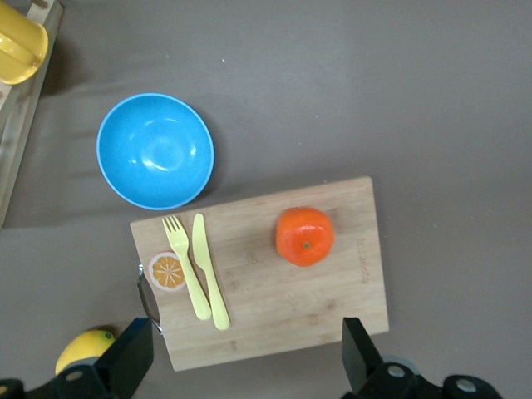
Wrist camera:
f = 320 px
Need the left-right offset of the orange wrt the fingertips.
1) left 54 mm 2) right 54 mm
2)
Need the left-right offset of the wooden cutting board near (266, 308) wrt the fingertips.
Right 6 mm.
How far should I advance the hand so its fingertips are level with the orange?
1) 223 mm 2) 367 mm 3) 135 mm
1)
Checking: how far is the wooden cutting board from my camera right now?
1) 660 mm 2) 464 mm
2)
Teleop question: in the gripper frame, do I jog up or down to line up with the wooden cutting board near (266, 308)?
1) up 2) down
2)
